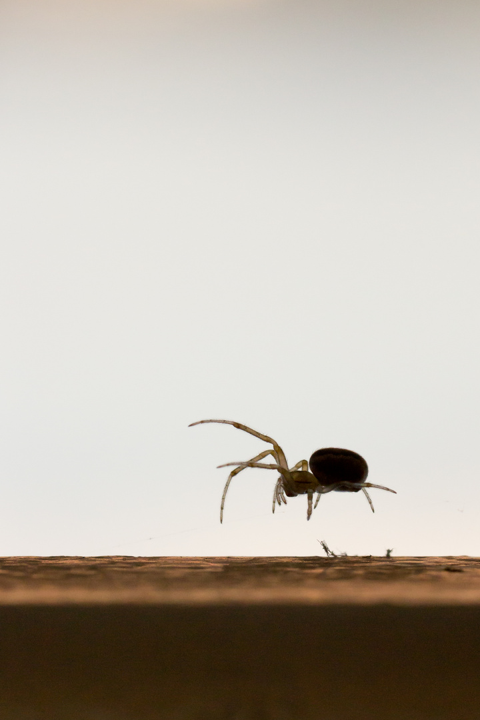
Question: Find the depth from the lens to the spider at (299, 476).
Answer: about 57mm

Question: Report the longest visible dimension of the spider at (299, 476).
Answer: about 15mm

